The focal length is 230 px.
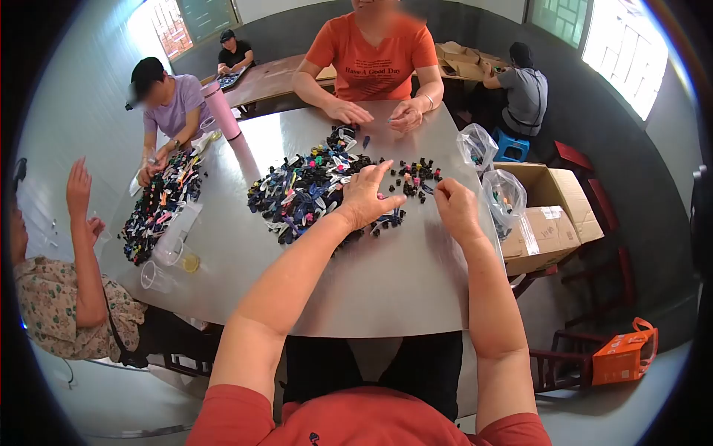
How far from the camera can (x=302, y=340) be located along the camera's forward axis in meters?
0.511

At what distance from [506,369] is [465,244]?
214 mm

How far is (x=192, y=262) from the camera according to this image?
432 millimetres

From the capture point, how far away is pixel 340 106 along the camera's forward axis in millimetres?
586

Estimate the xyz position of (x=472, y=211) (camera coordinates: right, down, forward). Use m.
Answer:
(0.183, -0.024, 0.345)

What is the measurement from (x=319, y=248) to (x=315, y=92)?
0.540 metres

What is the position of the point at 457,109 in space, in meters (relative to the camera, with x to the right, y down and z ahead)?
(0.915, -1.115, 1.850)

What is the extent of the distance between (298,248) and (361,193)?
13.9 centimetres

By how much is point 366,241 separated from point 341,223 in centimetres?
10.2

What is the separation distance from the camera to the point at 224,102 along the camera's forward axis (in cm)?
55.5

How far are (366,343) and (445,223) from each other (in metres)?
0.380

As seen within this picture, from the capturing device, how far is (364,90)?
0.743 meters

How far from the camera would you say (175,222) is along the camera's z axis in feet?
1.637

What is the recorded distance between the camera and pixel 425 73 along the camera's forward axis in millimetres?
644

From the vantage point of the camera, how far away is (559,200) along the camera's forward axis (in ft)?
1.736

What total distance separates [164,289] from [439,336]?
748 millimetres

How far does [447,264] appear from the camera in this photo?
0.419 metres

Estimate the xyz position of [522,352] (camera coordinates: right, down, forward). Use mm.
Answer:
(253, 199, 252)
